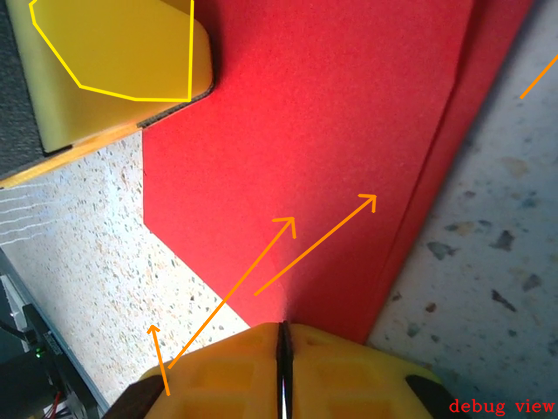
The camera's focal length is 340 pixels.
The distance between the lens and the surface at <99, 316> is 22.3 cm.
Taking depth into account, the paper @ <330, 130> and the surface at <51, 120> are 5.1 cm apart.
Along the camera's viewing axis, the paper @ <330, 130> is 6.7 cm out.
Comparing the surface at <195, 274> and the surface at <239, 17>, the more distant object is the surface at <195, 274>.
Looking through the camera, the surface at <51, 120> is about 6.0 cm away.
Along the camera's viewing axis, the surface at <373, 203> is 6.5 cm out.
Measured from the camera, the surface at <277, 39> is 7.0 cm away.
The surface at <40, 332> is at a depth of 38.5 cm.
